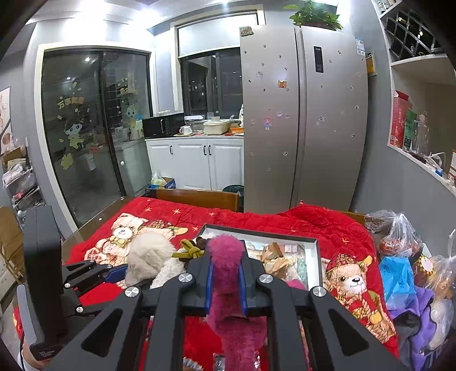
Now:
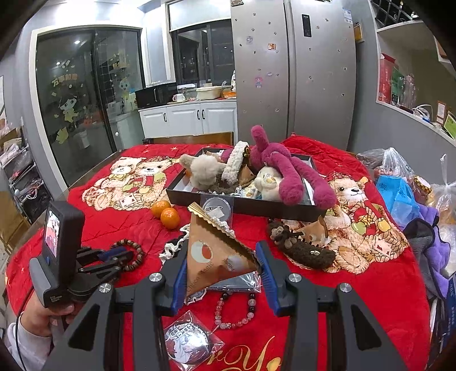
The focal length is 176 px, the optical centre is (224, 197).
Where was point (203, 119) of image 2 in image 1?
[210, 155]
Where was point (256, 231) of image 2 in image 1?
hidden
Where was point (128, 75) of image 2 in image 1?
[136, 102]
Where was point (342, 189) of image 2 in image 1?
[343, 279]
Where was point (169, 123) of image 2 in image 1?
[175, 156]
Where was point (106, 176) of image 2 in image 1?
[107, 237]
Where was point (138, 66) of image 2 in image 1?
[146, 92]
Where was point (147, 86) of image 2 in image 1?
[154, 114]
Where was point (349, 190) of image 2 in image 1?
[350, 280]
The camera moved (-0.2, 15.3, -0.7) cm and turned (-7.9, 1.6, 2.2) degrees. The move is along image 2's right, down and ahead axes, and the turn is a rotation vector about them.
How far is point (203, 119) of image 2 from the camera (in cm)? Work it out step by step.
Match in image 1: (210, 155)
Lens distortion: too large to triangulate
Depth ≈ 175.2 cm
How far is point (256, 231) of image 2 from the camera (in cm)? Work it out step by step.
Match in image 1: hidden, so can't triangulate
Depth ≈ 29.4 cm
